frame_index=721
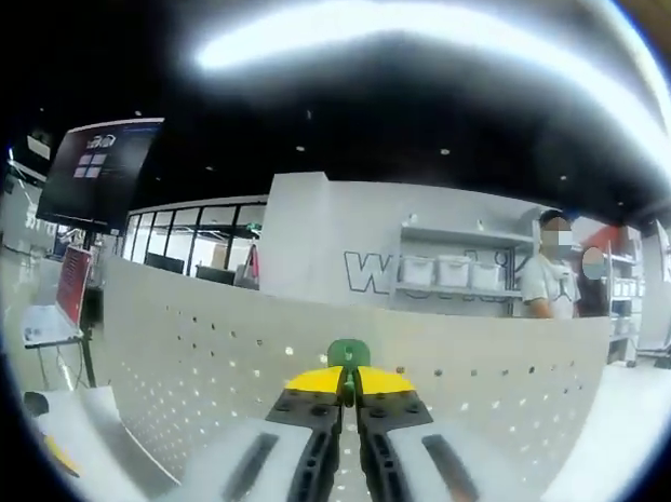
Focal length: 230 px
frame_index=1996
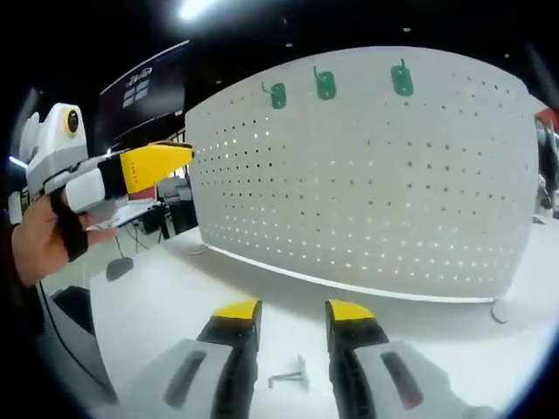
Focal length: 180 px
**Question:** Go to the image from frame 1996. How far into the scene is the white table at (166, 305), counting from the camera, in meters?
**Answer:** 0.25

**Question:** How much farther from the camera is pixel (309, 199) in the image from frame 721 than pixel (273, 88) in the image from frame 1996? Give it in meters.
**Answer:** 2.59

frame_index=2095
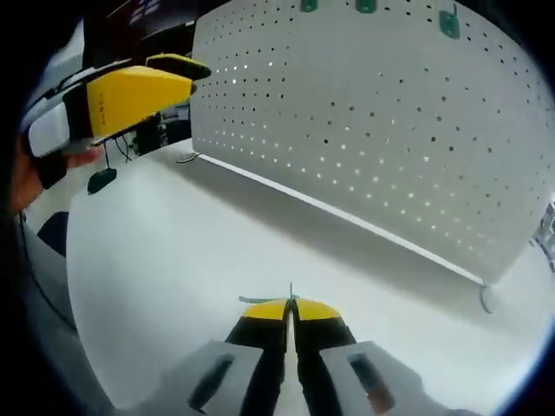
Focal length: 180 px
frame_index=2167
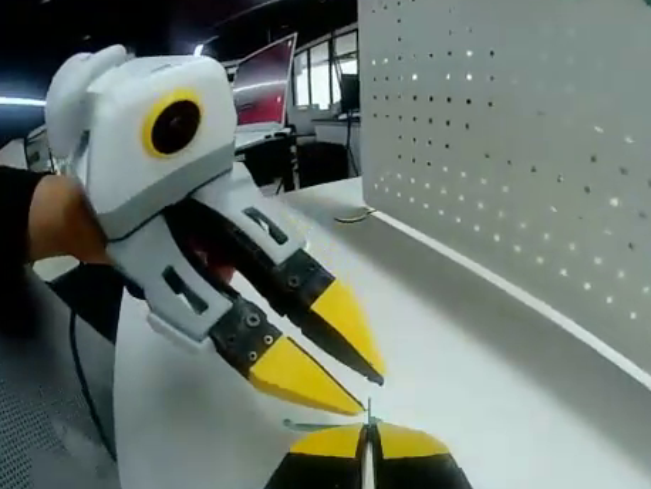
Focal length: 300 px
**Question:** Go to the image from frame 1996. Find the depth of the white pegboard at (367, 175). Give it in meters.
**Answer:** 0.22

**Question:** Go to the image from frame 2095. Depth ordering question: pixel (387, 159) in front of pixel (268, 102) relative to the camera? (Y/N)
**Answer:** Y

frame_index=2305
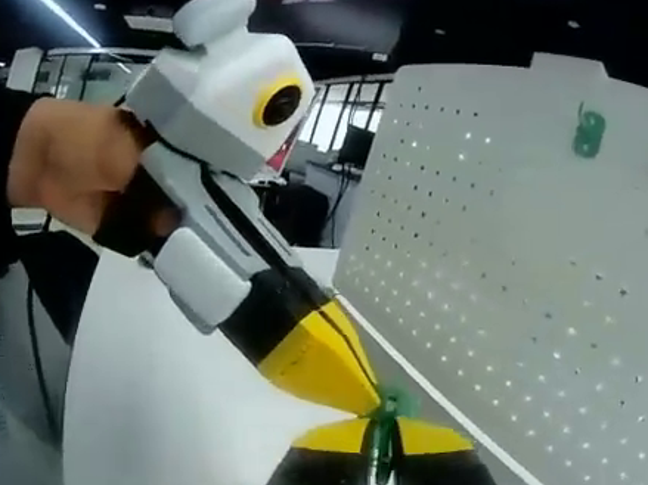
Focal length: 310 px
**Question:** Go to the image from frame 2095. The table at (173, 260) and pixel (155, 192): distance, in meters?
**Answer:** 0.18

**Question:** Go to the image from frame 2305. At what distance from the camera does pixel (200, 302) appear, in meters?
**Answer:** 0.10

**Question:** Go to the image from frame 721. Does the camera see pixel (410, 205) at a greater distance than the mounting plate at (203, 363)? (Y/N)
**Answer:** Y

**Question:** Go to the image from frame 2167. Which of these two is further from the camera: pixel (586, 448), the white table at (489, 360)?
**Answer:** white table at (489, 360)

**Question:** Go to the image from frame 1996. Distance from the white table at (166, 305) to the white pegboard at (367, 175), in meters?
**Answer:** 0.39

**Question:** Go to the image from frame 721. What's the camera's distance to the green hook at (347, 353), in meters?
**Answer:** 0.12

